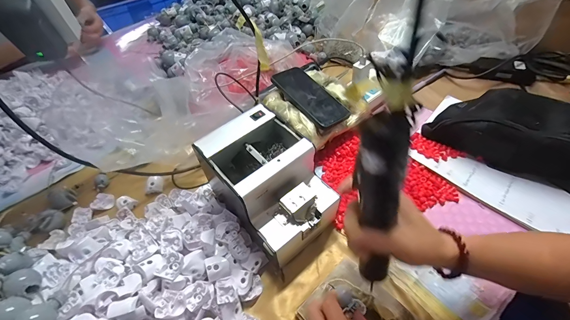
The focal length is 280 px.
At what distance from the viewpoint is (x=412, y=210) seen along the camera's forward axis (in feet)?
0.94

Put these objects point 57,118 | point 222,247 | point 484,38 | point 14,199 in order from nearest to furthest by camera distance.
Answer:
point 222,247 < point 14,199 < point 57,118 < point 484,38

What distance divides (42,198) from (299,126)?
49.0cm

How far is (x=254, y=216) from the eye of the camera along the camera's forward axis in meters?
0.39

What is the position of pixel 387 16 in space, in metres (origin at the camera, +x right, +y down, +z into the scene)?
(0.294, -0.413, 0.809)

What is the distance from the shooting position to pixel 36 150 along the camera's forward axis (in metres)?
0.60

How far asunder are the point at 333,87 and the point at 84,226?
51.8cm

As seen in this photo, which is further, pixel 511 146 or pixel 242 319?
pixel 511 146

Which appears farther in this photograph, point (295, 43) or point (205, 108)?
point (295, 43)

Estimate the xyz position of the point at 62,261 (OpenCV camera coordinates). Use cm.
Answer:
(-34.5, 15.9, 43.6)

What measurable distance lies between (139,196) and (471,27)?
2.995 ft

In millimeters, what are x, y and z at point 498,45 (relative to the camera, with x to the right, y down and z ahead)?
(555, -297, 729)

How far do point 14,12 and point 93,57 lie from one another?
693 mm

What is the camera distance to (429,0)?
26.89 inches

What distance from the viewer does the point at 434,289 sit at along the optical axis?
15.86 inches

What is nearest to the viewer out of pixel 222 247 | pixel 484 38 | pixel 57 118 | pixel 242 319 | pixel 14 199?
pixel 242 319

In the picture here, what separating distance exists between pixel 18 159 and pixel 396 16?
0.98m

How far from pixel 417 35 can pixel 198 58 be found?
22.78 inches

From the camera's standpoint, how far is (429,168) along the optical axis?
20.51 inches

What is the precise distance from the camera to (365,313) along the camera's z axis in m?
0.36

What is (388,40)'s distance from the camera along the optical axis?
30.33 inches

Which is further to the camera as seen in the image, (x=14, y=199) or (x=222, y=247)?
(x=14, y=199)

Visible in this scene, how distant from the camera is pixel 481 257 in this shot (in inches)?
11.86
